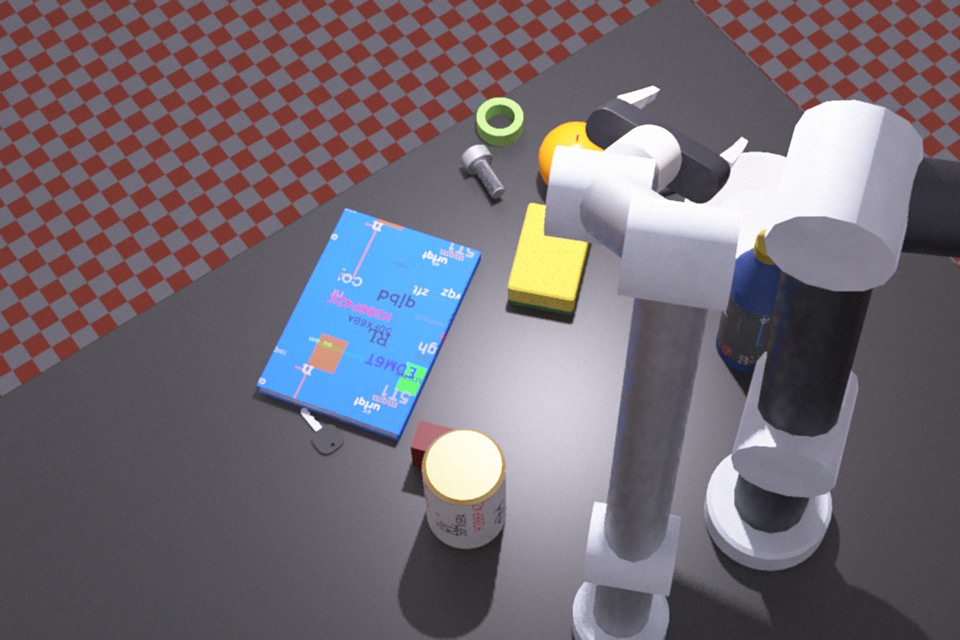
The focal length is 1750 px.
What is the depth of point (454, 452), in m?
1.542
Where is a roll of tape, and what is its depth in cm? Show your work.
Pixel: (500, 109)
Edges: (477, 122), (522, 122)
Apparent size = 522 − 477 = 45 px
Real size ≈ 4.7 cm
Distance = focal length × real size ÷ apparent size = 1750 × 4.7 ÷ 45 = 182.8 cm
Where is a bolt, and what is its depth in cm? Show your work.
Pixel: (481, 167)
Edges: (469, 148), (500, 195)
Apparent size = √((500 − 469)² + (195 − 148)²) = 56 px
Real size ≈ 6.0 cm
Distance = focal length × real size ÷ apparent size = 1750 × 6.0 ÷ 56 = 187.5 cm
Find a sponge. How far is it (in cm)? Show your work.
Pixel: (546, 267)
Edges: (516, 252), (583, 267)
Apparent size = √((583 − 516)² + (267 − 252)²) = 69 px
Real size ≈ 6.7 cm
Distance = focal length × real size ÷ apparent size = 1750 × 6.7 ÷ 69 = 169.9 cm
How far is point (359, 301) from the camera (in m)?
1.728
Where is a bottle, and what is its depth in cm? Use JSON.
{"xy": [749, 308], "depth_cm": 159.7}
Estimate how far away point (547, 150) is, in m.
1.758
